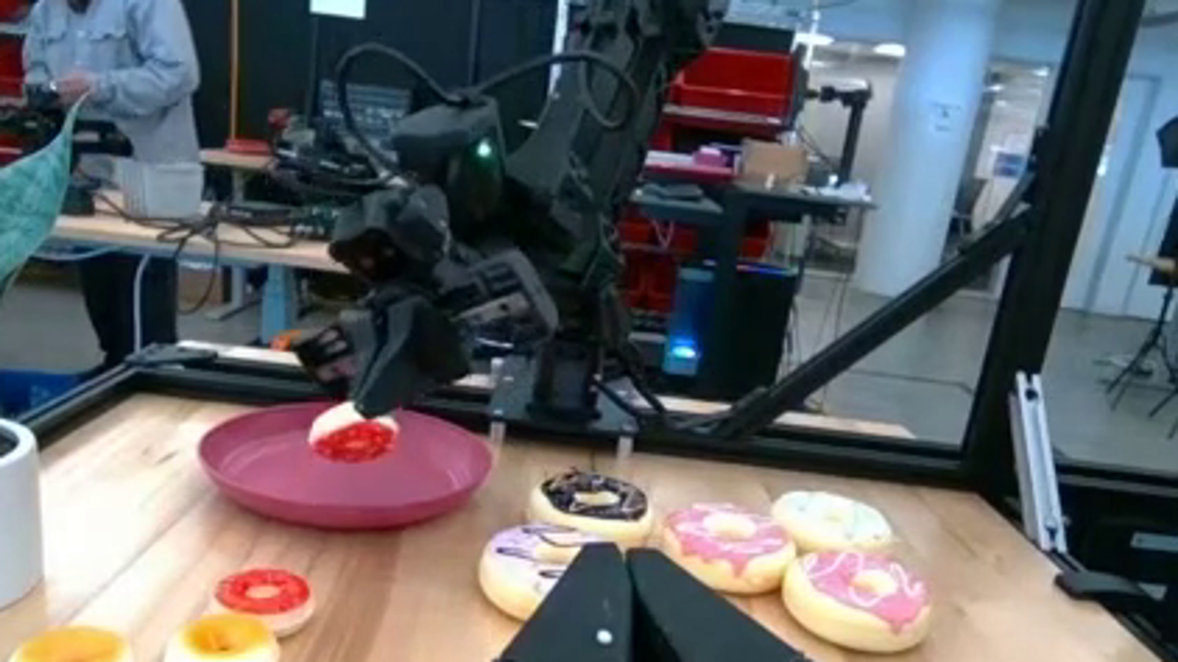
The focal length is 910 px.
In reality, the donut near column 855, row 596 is 7.7 centimetres wide.
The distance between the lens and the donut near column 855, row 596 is 49.4 centimetres.
